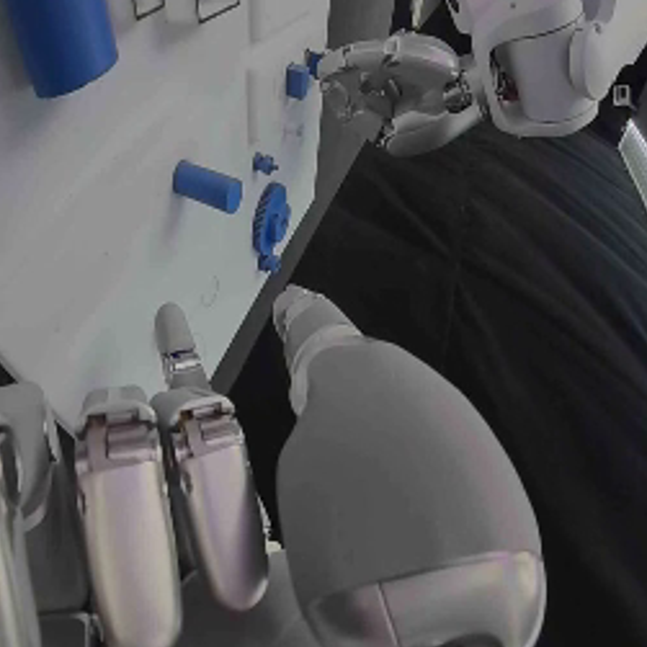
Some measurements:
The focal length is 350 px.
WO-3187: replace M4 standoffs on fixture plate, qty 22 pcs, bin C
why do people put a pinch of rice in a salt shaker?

The rice soaks up moisture so the salt doesn't clump.

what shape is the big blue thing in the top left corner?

a cylinder

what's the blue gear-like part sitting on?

It's sitting on the white tabletop, near its edge.

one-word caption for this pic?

Robotics

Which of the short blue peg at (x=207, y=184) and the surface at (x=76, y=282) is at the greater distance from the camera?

the short blue peg at (x=207, y=184)

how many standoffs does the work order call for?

It calls for 22 pcs.

